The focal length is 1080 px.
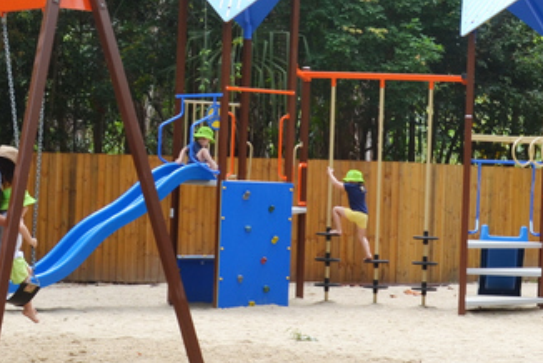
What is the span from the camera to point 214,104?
44.9 feet

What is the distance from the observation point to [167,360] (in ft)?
27.9

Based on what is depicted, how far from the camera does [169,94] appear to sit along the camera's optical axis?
22.3 meters

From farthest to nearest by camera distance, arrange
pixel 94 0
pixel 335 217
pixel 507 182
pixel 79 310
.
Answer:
1. pixel 507 182
2. pixel 335 217
3. pixel 79 310
4. pixel 94 0

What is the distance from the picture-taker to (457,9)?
69.5ft

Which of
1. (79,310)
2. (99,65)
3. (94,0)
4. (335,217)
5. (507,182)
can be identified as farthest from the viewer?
(99,65)

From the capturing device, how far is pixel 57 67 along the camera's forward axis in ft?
72.0

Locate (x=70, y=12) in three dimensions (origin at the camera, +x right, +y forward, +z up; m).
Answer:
(-3.99, 21.60, 3.37)

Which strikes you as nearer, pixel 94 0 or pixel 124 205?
pixel 94 0

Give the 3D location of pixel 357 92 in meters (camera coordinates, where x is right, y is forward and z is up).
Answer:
(1.75, 21.87, 1.82)

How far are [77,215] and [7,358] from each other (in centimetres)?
870

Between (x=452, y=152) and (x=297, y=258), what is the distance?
9759 mm

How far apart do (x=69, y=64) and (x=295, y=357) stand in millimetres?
14593

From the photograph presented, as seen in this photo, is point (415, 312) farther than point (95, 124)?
No

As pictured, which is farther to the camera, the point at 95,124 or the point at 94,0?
the point at 95,124

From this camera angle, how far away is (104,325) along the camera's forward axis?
37.0ft

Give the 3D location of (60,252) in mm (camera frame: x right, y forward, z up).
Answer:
(-2406, 12437, -809)

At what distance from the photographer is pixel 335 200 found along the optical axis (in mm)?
16788

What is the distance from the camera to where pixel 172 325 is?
37.3 ft

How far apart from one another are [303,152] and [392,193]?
8.45ft

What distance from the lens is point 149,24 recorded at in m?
21.0

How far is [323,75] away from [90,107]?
10.1 m

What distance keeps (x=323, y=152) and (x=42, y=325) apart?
12680mm
